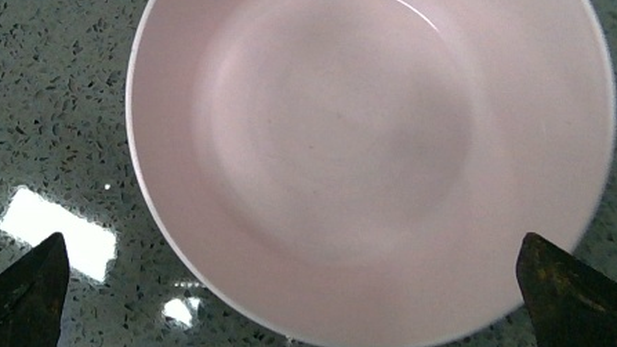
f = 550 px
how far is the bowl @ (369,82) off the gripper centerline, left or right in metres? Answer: right by 0.034 m
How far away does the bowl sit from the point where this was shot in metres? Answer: around 0.176 m
